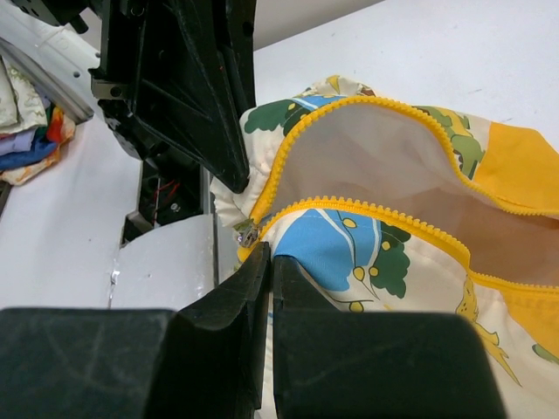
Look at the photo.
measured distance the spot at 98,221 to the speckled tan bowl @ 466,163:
Not in view.
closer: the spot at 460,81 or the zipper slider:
The zipper slider.
